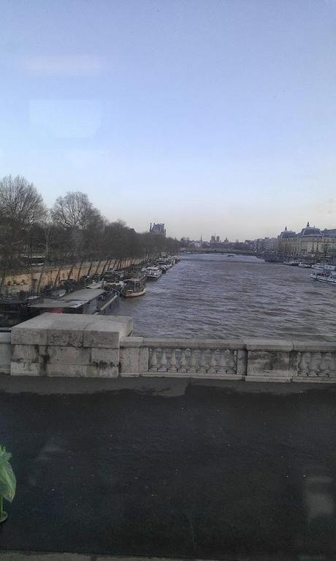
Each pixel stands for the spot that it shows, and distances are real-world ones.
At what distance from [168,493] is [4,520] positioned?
4.16ft

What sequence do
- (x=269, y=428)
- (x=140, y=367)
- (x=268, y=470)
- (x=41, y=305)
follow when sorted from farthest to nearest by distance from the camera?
(x=41, y=305) → (x=140, y=367) → (x=269, y=428) → (x=268, y=470)

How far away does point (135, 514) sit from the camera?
305 centimetres

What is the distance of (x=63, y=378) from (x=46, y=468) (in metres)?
2.17

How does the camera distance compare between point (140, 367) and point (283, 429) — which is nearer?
point (283, 429)

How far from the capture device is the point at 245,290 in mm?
55094

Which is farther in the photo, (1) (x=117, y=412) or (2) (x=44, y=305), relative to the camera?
(2) (x=44, y=305)

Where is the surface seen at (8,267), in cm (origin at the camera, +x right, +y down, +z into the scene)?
(-1333, -107, 3309)

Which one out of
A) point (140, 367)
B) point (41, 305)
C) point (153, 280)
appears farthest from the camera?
point (153, 280)

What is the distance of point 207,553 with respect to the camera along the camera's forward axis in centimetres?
271

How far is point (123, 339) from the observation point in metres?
5.85

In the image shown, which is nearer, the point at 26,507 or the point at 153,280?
the point at 26,507

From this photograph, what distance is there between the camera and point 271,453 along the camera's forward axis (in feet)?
13.0

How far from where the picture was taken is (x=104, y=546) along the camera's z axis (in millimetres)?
2734

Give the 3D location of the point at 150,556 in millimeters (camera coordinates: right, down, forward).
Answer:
(-116, 1857, 2670)

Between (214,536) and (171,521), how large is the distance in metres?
0.33

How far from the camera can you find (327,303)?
4506 centimetres

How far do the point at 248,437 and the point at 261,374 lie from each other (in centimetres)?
176

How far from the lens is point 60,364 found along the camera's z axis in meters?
5.74

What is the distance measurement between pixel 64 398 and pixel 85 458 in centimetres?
141

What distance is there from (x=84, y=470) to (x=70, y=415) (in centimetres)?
112

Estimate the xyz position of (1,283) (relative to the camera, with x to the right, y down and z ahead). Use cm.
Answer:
(-1444, 29, 3444)

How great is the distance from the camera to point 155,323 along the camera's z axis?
97.2ft
